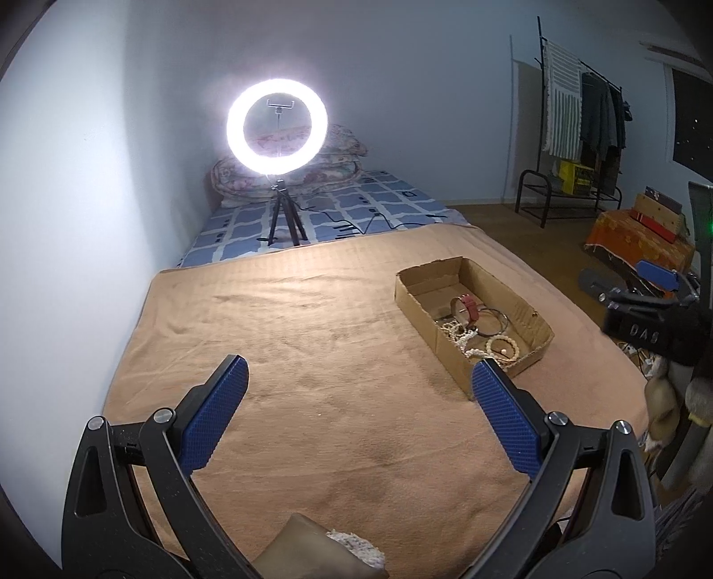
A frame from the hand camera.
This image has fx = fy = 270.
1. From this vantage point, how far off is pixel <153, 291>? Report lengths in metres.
0.551 m.
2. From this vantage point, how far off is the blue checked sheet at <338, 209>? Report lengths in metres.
1.036 m.
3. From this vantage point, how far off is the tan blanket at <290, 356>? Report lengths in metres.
0.412 m.
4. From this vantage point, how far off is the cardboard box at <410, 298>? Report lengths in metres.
0.426 m.
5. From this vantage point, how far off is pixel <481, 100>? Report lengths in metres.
1.551 m.
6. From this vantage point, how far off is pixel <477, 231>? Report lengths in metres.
0.797 m.
